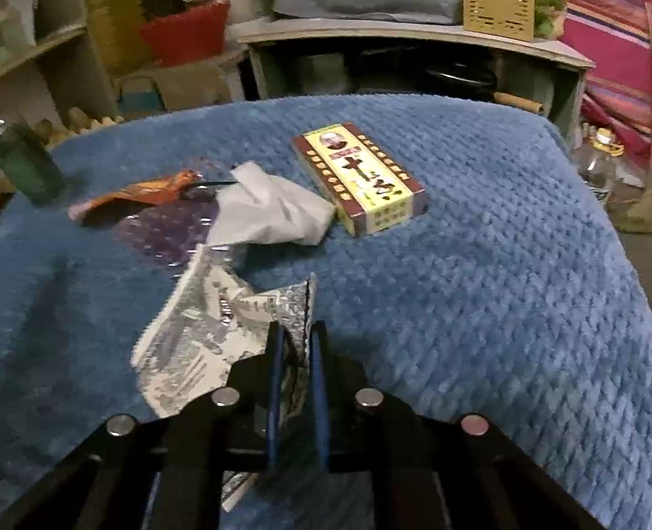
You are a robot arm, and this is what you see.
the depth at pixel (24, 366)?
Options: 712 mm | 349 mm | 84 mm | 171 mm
171 mm
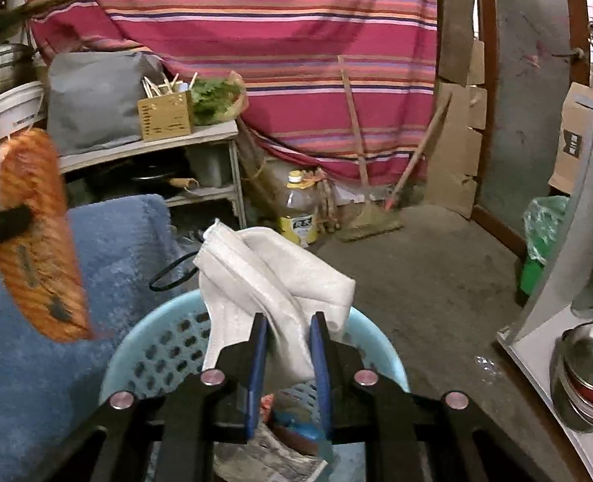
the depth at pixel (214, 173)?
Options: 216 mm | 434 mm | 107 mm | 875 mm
875 mm
